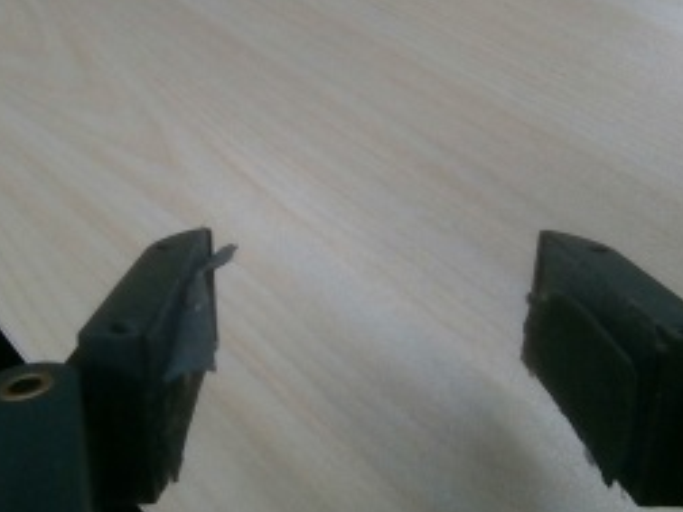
additional distance the spot at (353, 63) beyond the spot at (364, 226) ... 1.1 inches.
the spot at (673, 464)/the spot at (445, 147) farther from lens ... The spot at (445, 147).
the spot at (519, 239) depth (from camera) ... 5.9 inches.
sensor-to-spot at (597, 483) distance ... 4.9 inches.
viewer distance to the spot at (421, 50) ... 7.2 inches.
d(the spot at (673, 464), the spot at (445, 147)) ... 4.2 inches.
